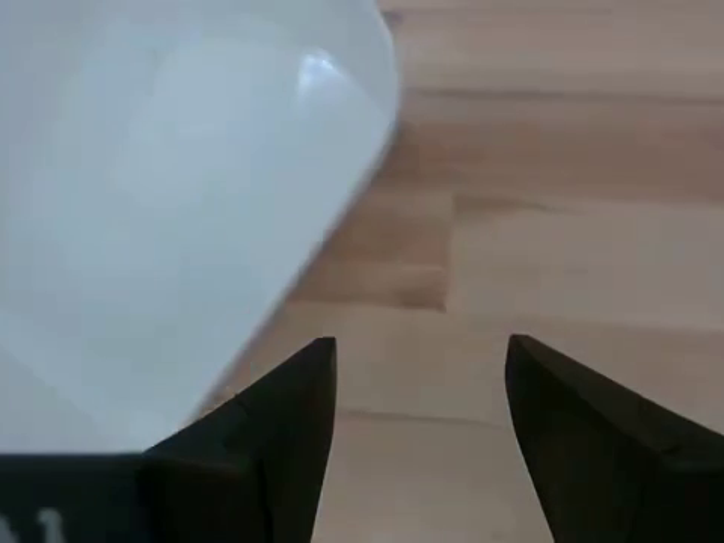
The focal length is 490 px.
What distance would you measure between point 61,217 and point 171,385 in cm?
8.2

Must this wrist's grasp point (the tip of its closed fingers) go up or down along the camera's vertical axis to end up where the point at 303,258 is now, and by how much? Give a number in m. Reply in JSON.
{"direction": "up", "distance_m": 0.024}

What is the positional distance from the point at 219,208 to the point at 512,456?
0.151 meters

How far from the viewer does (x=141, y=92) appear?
18.6cm

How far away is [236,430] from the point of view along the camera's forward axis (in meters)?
0.064

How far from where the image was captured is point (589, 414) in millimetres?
70

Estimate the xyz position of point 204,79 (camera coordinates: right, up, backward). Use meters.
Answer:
(-0.058, 0.071, -0.181)

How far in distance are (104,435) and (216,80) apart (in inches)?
6.31

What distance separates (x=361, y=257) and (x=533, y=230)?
6.4 cm

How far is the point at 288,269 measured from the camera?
191 millimetres

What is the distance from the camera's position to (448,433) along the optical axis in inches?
7.63

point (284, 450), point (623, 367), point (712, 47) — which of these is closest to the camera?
point (284, 450)

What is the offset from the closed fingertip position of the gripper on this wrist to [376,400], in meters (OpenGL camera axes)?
(-0.007, -0.033, -0.087)

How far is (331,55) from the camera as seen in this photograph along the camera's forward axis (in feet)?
0.567

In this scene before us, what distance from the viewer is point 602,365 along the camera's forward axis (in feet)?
0.588

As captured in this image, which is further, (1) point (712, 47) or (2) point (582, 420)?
(1) point (712, 47)

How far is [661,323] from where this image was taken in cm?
17.3

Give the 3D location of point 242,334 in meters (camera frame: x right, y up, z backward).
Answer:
(-0.049, -0.025, -0.199)

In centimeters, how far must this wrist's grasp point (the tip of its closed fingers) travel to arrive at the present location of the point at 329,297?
8.6

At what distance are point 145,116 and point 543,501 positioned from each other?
183mm

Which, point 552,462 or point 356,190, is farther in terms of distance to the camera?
point 356,190

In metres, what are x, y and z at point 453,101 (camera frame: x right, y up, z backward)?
(0.032, 0.059, -0.169)

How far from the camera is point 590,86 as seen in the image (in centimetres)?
16.2

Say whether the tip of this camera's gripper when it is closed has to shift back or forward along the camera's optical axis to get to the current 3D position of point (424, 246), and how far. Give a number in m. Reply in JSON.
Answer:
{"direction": "forward", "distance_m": 0.072}

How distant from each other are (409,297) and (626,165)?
0.089 metres

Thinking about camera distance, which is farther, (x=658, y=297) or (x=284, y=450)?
(x=658, y=297)

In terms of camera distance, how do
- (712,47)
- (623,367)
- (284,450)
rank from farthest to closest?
(623,367) > (712,47) > (284,450)
